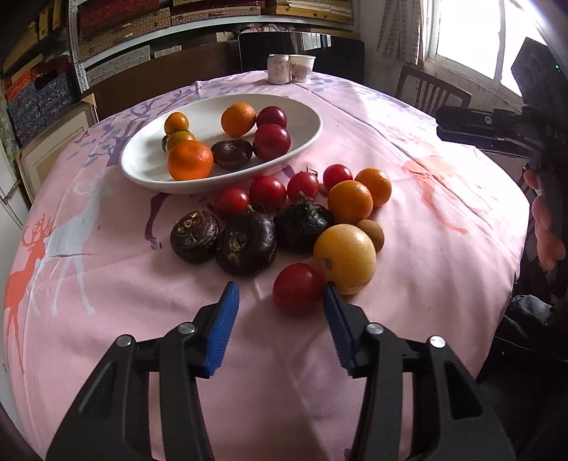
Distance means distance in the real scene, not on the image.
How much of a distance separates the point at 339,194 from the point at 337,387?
127 millimetres

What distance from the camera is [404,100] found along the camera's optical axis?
76.2cm

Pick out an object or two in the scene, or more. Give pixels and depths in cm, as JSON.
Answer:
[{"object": "drink can", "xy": [279, 69], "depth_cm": 46.7}, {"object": "white oval bowl", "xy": [199, 106], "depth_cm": 30.5}, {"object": "large yellow fruit", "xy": [344, 259], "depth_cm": 11.6}, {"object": "paper cup", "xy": [302, 67], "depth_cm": 47.4}, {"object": "wooden chair", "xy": [433, 92], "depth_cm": 63.1}]

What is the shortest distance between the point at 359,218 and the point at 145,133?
0.303m

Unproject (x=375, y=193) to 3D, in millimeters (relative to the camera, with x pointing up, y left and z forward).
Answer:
(33, -80, 170)

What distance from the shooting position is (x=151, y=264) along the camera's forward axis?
0.151 m

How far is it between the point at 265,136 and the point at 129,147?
18.3 centimetres

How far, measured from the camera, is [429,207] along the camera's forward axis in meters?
0.188

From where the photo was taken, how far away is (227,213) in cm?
16.4

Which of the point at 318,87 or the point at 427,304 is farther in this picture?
the point at 318,87

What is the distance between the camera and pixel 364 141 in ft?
0.904

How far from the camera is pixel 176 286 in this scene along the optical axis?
140 mm

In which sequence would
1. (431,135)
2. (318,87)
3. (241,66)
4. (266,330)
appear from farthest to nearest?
1. (241,66)
2. (318,87)
3. (431,135)
4. (266,330)

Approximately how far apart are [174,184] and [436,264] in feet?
0.732

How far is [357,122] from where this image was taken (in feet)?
1.043

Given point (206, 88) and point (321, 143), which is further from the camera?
point (206, 88)

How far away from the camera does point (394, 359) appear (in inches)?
2.21

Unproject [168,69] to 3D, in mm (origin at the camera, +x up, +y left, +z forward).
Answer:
(895, 614, 820)
